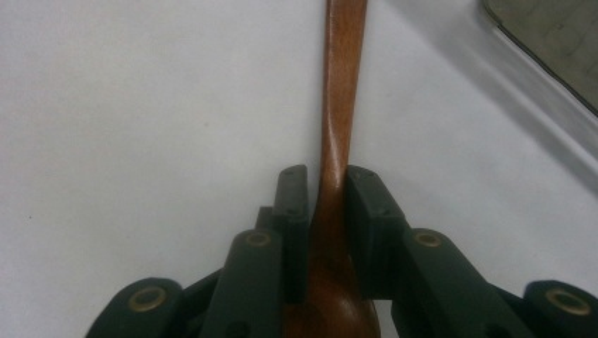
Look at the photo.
What is the distance between the camera and the spoon at <342, 85>?
about 97 millimeters
So how far away from us is pixel <429, 97> in this picture?
about 116 millimeters
Distance between the spoon at <342, 85> and pixel <495, 58> please
about 67 millimeters
Tell me how far into the scene pixel <481, 155> sits, measured from the camera.
about 114 millimeters
Depth reading at pixel <353, 133>?
about 110 millimeters
What's the z-distance of pixel <495, 58> from the camera?
about 117 millimeters
